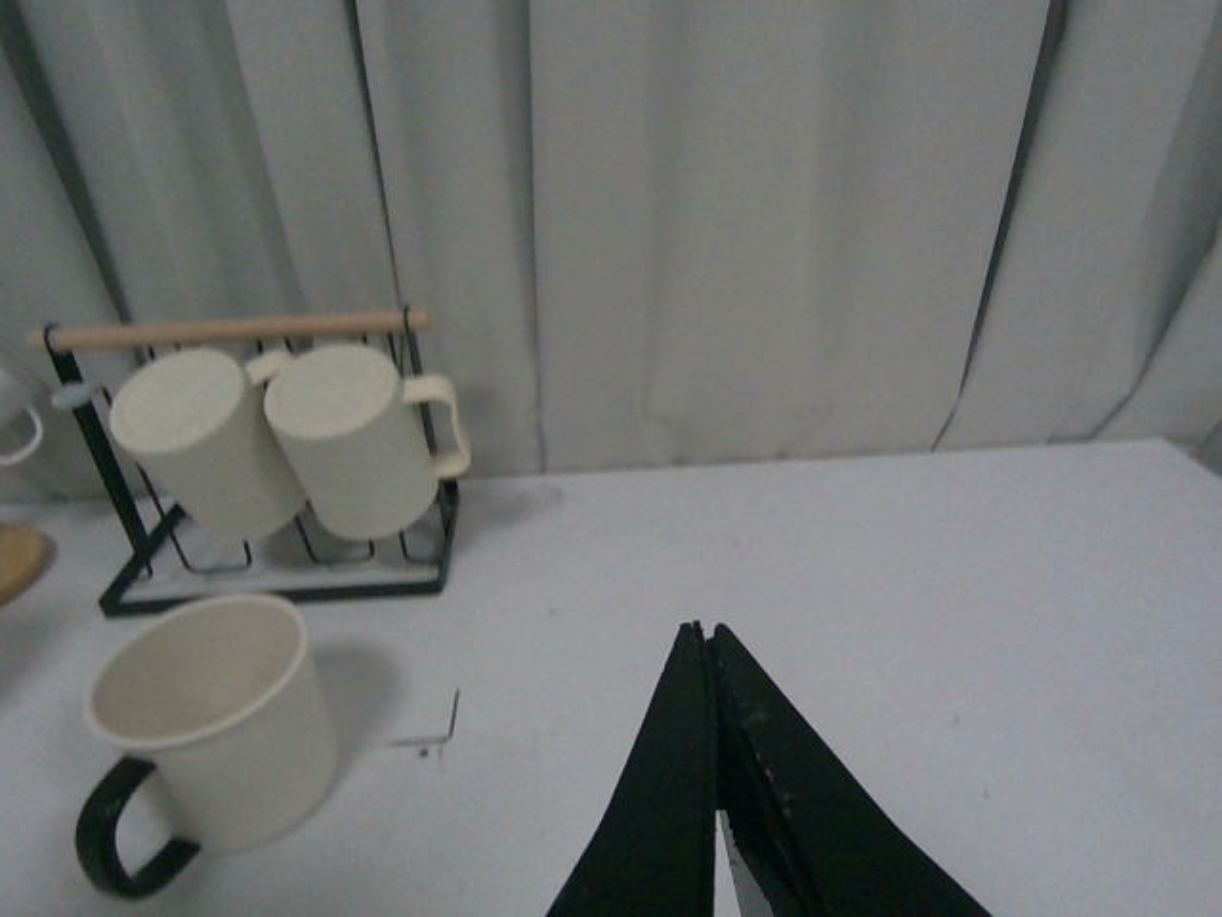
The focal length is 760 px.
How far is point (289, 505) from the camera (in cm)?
47.2
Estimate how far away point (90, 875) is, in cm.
29.3
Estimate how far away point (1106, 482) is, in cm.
61.4
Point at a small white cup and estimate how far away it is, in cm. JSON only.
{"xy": [188, 419], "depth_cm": 41.1}
